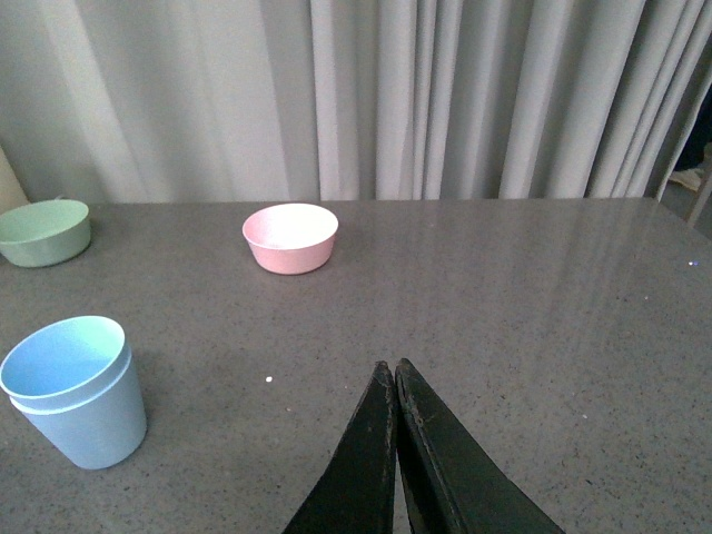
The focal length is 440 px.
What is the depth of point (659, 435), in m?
0.353
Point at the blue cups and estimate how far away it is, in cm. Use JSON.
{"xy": [77, 389], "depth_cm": 28.0}
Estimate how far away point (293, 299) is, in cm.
50.4
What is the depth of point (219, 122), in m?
0.665
